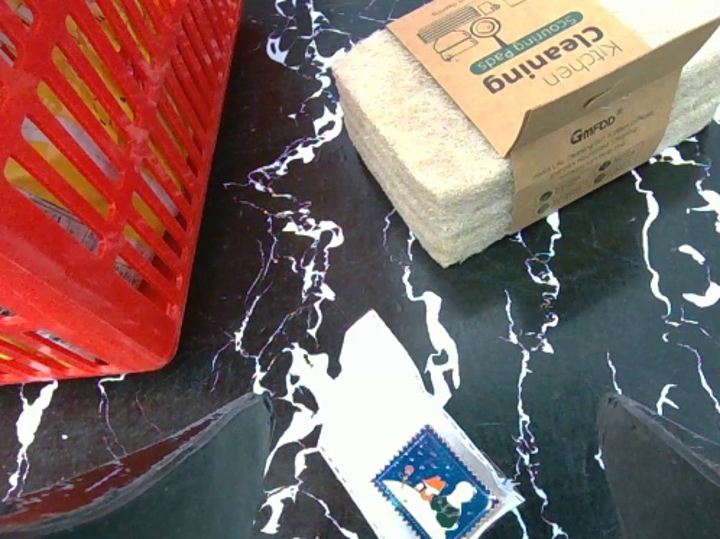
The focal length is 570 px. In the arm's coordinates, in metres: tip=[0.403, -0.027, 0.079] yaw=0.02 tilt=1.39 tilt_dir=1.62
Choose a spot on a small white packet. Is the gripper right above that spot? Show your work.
Small white packet: at (428, 492)
Spot straight below the gripper: (460, 472)
Gap right in the image ~ -0.011 m
Gap up in the image ~ -0.006 m
Image right, in the arm's axes = (cos(yaw), sin(yaw)) = (cos(0.02), sin(0.02)) = (1.000, 0.020)
Image up, in the arm's axes = (-sin(yaw), cos(yaw)) = (-0.020, 1.000)
Move = gap right * image right + gap up * image up = -0.011 * (1.000, 0.020) + (-0.006) * (-0.020, 1.000) = (-0.011, -0.006) m
Target = tip + move = (0.403, -0.027) + (-0.011, -0.006) = (0.392, -0.033) m
Length of the move = sqrt((-0.011)**2 + (-0.006)**2) = 0.013 m
Lined up (within 0.02 m)? 0.013 < 0.02, so yes
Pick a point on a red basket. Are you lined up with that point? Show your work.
Red basket: at (100, 80)
Spot straight below the gripper: (460, 472)
Gap right in the image ~ -0.107 m
Gap up in the image ~ 0.109 m
Image right, in the arm's axes = (cos(yaw), sin(yaw)) = (cos(0.02), sin(0.02)) = (1.000, 0.020)
Image up, in the arm's axes = (-sin(yaw), cos(yaw)) = (-0.020, 1.000)
Move = gap right * image right + gap up * image up = -0.107 * (1.000, 0.020) + 0.109 * (-0.020, 1.000) = (-0.109, 0.107) m
Target = tip + move = (0.403, -0.027) + (-0.109, 0.107) = (0.294, 0.080) m
Length of the move = sqrt((-0.109)**2 + 0.107**2) = 0.153 m
Lined up (within 0.02 m)? 0.153 >= 0.02, so no
